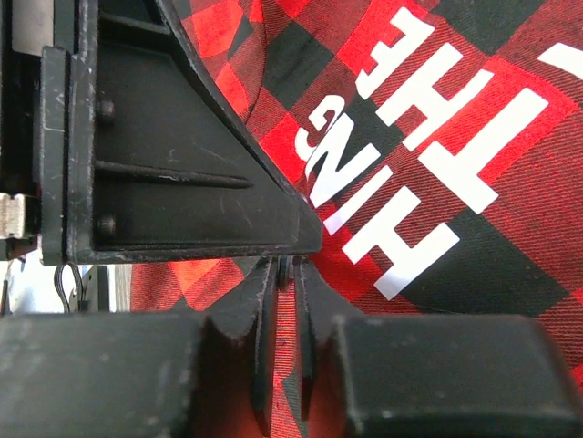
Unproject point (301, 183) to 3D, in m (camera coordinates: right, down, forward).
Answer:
(0.004, -0.017, 0.172)

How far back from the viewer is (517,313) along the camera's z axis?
0.10 metres

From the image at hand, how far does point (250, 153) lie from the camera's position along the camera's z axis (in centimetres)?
11.3

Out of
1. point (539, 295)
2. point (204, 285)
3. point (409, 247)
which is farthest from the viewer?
point (204, 285)

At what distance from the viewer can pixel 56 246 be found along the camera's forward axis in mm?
76

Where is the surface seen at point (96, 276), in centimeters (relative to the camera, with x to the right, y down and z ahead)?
(-18.1, 5.3, 32.5)

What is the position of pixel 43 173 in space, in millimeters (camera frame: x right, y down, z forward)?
(-54, -10, 76)

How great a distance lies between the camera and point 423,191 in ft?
0.43

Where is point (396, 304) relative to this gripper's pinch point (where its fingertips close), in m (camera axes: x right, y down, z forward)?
(0.040, 0.013, -0.021)

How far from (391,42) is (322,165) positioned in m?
0.06

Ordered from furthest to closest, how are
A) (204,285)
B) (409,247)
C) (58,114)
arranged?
(204,285) > (409,247) > (58,114)

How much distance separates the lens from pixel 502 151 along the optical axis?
0.374 ft

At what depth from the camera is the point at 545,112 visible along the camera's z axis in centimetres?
10.8

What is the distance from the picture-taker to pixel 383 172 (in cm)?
14.3

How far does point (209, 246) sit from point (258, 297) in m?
0.02

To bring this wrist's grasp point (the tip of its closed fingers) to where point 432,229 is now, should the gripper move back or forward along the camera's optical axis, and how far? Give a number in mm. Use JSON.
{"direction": "back", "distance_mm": 24}

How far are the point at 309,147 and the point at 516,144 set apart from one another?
0.293 ft

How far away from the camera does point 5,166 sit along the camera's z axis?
81mm

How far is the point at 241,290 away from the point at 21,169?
0.06 metres

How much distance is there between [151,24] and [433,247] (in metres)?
0.11

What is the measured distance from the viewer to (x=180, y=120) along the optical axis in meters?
0.10

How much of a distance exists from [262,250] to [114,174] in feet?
0.16

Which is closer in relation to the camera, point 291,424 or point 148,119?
point 148,119

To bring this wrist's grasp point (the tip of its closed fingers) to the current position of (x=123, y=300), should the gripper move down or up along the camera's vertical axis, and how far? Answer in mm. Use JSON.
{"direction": "down", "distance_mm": 49}

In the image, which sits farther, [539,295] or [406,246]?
[406,246]

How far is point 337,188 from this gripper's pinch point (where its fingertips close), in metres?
0.04

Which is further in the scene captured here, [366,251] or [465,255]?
[366,251]
